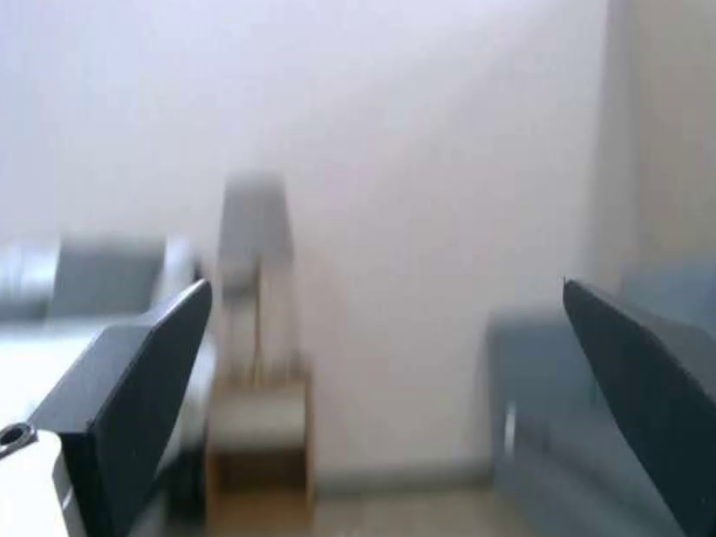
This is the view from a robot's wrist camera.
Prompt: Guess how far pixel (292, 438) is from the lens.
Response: 1.61 metres

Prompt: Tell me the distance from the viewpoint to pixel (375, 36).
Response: 2.02 metres

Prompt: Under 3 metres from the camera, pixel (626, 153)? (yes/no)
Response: yes

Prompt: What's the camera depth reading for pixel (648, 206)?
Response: 2.02 metres

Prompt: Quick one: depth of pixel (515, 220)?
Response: 2.05 metres

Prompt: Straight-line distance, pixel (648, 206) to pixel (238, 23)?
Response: 2.01 metres

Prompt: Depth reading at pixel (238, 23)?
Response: 1.97 metres

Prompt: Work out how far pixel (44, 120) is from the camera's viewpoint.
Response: 1.91 metres

